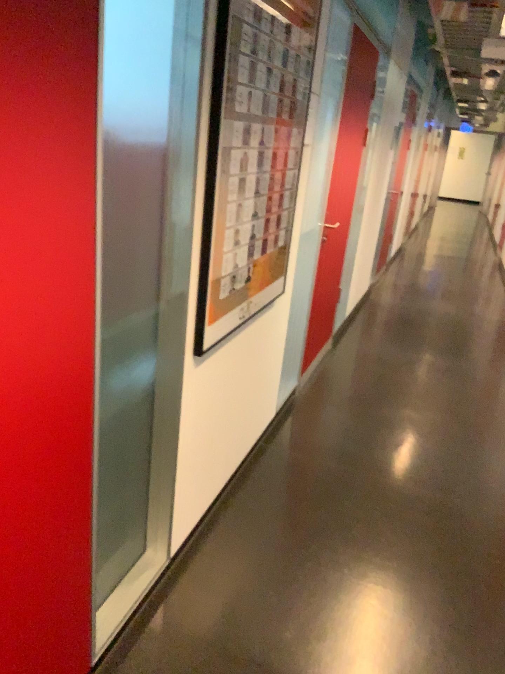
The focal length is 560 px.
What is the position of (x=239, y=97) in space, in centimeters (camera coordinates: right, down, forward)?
(-4, -69, 168)

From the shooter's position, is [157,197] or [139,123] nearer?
[139,123]

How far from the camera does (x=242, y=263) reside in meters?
2.02

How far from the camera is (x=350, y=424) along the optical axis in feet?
10.7

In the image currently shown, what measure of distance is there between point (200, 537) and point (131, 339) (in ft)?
3.32

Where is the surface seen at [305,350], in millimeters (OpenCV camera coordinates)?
(354, 136, 3719)

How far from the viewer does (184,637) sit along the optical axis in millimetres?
1785

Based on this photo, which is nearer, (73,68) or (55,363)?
(73,68)

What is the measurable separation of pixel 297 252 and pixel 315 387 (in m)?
1.17

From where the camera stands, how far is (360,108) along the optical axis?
12.2 ft

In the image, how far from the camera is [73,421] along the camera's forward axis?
124cm

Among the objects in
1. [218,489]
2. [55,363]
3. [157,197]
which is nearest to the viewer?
[55,363]

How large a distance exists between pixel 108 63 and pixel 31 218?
1.42 ft

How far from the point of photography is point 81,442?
1.28 m

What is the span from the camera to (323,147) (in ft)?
9.24

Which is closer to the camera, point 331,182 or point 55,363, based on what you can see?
point 55,363

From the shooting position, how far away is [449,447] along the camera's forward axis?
123 inches

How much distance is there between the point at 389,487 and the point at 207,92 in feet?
6.52

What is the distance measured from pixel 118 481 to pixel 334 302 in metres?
2.79

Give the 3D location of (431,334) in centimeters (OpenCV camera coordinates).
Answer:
(158, 4, 496)

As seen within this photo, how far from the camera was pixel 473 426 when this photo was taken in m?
3.40

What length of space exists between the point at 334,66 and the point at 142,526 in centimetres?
230

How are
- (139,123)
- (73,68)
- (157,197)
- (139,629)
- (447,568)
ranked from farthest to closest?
1. (447,568)
2. (139,629)
3. (157,197)
4. (139,123)
5. (73,68)
